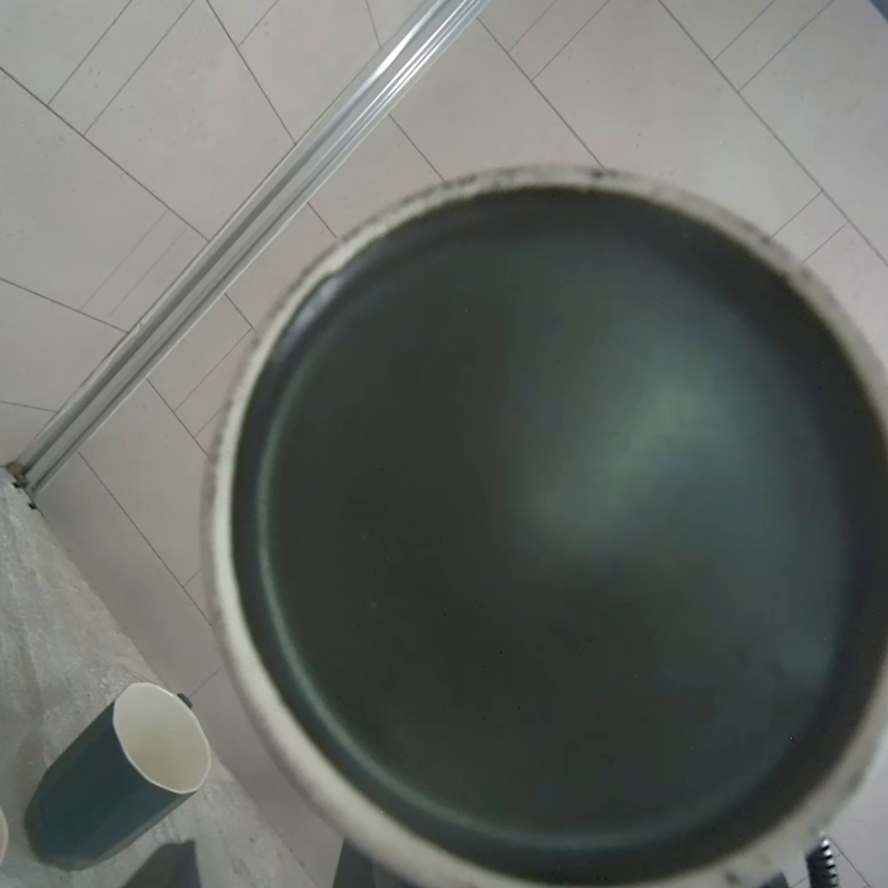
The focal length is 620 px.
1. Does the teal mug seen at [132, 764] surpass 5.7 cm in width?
Yep
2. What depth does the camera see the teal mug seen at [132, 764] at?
Roughly 391 mm
